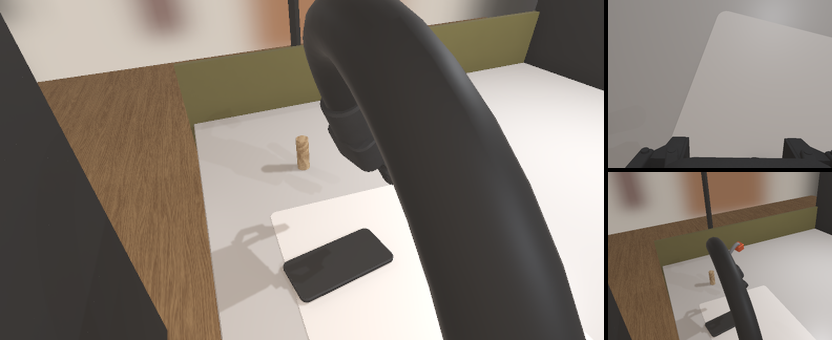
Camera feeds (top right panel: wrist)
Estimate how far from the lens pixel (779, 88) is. 26.3cm
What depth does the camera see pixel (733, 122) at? 25.8cm
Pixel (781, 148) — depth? 24.6cm
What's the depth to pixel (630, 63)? 29.2cm
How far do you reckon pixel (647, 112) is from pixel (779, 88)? 17.6cm
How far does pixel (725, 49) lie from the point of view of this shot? 28.2cm
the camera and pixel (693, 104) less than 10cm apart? no
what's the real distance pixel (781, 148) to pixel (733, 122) 6.5cm
